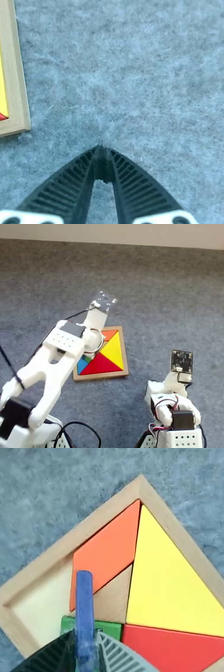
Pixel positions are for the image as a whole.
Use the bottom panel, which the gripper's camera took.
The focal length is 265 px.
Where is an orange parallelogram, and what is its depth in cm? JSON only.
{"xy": [107, 548], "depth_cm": 15.4}
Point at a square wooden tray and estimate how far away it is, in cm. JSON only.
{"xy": [27, 580], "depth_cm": 16.0}
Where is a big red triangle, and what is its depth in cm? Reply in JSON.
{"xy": [177, 648], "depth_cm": 15.5}
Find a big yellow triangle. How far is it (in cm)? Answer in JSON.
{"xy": [165, 589], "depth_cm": 15.2}
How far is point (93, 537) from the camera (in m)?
0.154
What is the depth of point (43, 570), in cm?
15.9
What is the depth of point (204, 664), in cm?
15.5
